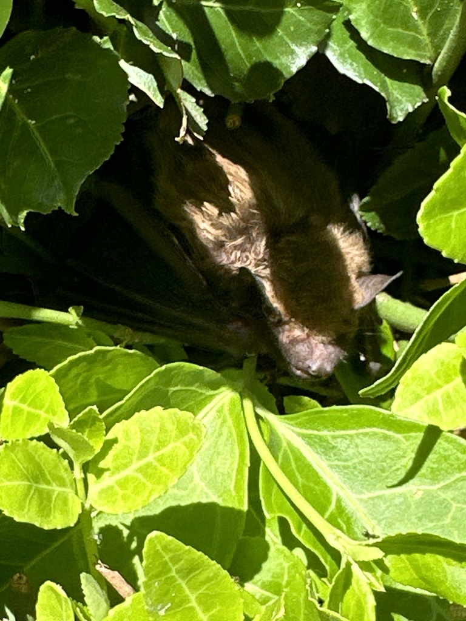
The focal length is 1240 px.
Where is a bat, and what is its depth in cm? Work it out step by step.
Location: (252, 233)
Edges: (140, 116), (357, 339)
Size in pixels = √((357 - 140)² + (339 - 116)²) = 311 px
Real size ≈ 7.1 cm
Distance = focal length × real size / size in pixels = 1240 × 7.1 / 311 = 28.3 cm
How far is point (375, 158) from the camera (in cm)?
29.9
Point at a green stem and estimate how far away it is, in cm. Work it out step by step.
Location: (290, 488)
Edges: (243, 365), (355, 559)
Size in pixels = √((355 - 243)² + (559 - 365)²) = 224 px
Real size ≈ 4.3 cm
Distance = focal length × real size / size in pixels = 1240 × 4.3 / 224 = 23.8 cm
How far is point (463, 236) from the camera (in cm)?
21.1
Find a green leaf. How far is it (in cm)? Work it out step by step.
Location: (205, 472)
Edges: (187, 362), (222, 566)
Size in pixels = √((222 - 187)² + (566 - 362)²) = 207 px
Real size ≈ 4.1 cm
Distance = focal length × real size / size in pixels = 1240 × 4.1 / 207 = 24.6 cm
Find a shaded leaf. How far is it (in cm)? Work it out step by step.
Location: (142, 459)
Edges: (91, 503), (192, 415)
Size in pixels = √((192 - 91)² + (503 - 415)²) = 134 px
Real size ≈ 2.3 cm
Distance = focal length × real size / size in pixels = 1240 × 2.3 / 134 = 21.3 cm
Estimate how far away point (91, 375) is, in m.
0.241
